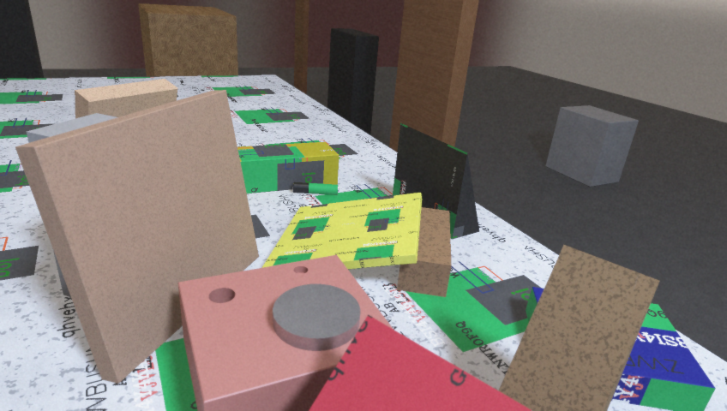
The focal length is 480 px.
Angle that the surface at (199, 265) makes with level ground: 79°
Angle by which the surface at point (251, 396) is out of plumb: 0°
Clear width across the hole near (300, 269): 8 millimetres
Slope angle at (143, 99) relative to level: 74°
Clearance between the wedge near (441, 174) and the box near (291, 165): 61 millimetres
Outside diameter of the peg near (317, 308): 43 millimetres
